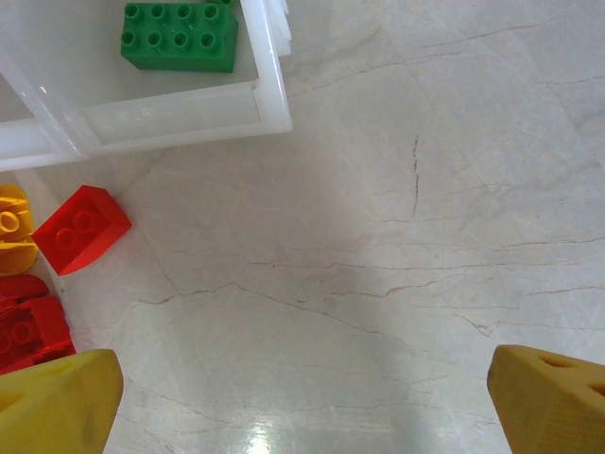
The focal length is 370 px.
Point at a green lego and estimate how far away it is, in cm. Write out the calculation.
Position in the image: (175, 37)
Edges: (122, 33), (236, 37)
Span in the image = √((236 − 122)² + (37 − 33)²) = 114 px
Real span ≈ 6.6 cm
Distance = focal length × real span / span in the image = 370 × 6.6 / 114 = 21.4 cm
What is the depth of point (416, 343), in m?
0.205
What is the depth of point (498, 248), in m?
0.199
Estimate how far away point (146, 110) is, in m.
0.188
